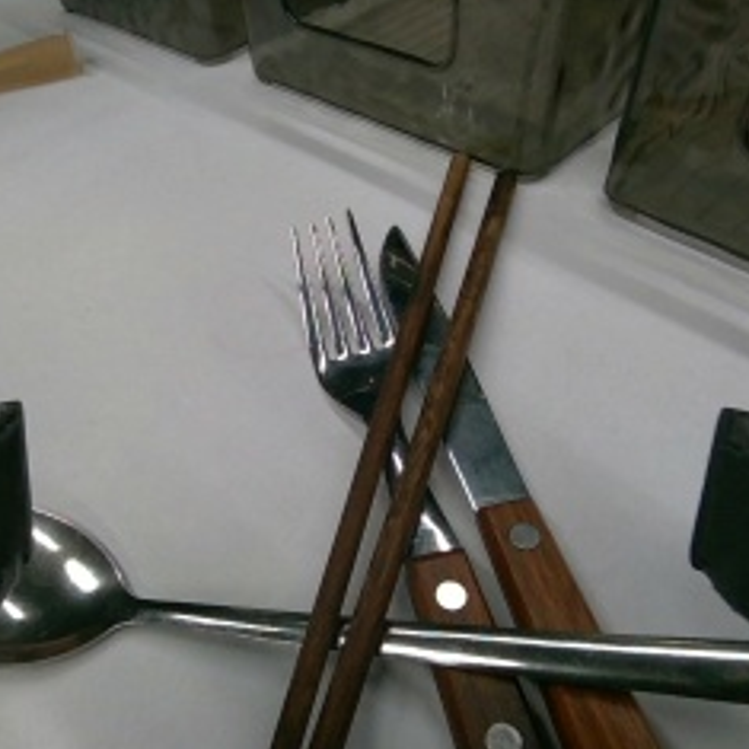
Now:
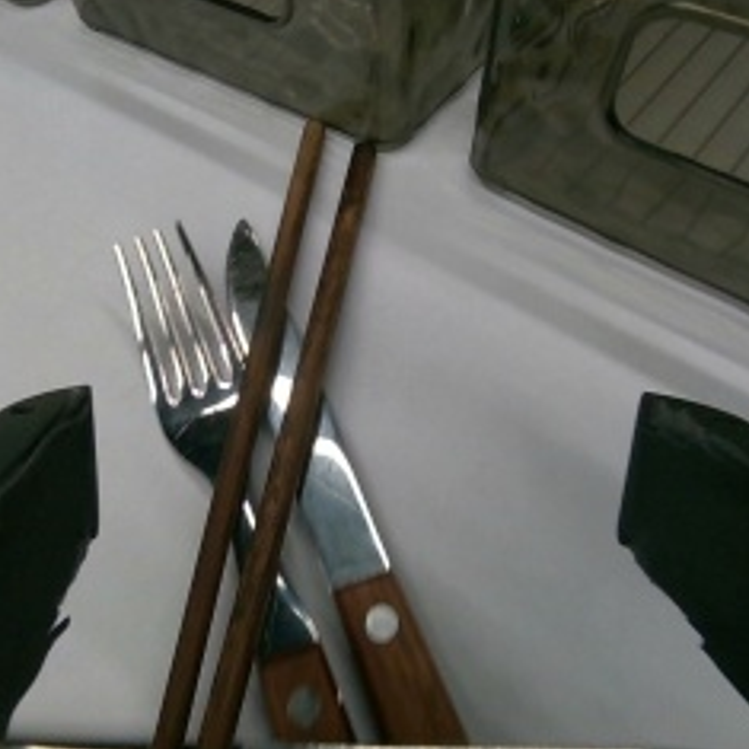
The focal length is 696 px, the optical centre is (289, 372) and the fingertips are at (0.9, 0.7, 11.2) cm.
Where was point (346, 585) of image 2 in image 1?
[489, 506]
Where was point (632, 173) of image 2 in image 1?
out of view
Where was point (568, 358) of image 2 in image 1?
[697, 350]
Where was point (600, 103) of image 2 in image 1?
[738, 129]
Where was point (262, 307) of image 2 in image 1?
[413, 292]
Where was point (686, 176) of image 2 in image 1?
out of view
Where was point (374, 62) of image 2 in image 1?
[523, 103]
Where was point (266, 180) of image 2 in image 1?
[416, 199]
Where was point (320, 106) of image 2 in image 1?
[467, 142]
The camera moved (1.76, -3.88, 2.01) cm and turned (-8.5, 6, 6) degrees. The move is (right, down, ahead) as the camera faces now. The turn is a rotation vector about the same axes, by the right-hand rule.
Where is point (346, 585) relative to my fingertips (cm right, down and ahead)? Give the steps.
In image 1: (489, 506)
Lens distortion: small
Without the rotation = (489, 506) rotated by (8.5, -6, -6) degrees = (417, 382)
Disparity in y = 382 - 585 = -203 px
Pixels from centre = 382 - 372 = 10 px
Depth = (focal length * move down - pixels from centre * move ahead) / disparity = (696 * (-3.88) - 10 * 2.01) / (-203) = (-2700.48 - 20.1) / (-203) = -2720.58 / (-203) = 13.4 cm
Right of the camera = (x - centre x) * depth / focal length = (346 - 289) * 13.4 / 696 = 1.1 cm
Down from the camera = (y - centre y) * depth / focal length = (585 - 372) * 13.4 / 696 = 4.1 cm
From the fingertips = (right, down, depth) - fingertips = (1.1, 4.1, 13.4) - (0.9, 0.7, 11.2) = (0.2, 3.4, 2.2) cm
Between the fingers? no
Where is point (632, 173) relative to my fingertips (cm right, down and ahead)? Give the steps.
In image 1: out of view, so can't triangulate
Depth: about 15.8 cm
Right of the camera = (x - centre x) * depth / focal length = (632 - 289) * 15.8 / 696 = 7.8 cm
Down from the camera = (y - centre y) * depth / focal length = (173 - 372) * 15.8 / 696 = -4.5 cm
From the fingertips = (right, down, depth) - fingertips = (7.8, -4.5, 15.8) - (0.9, 0.7, 11.2) = (6.9, -5.2, 4.6) cm
Between the fingers? no
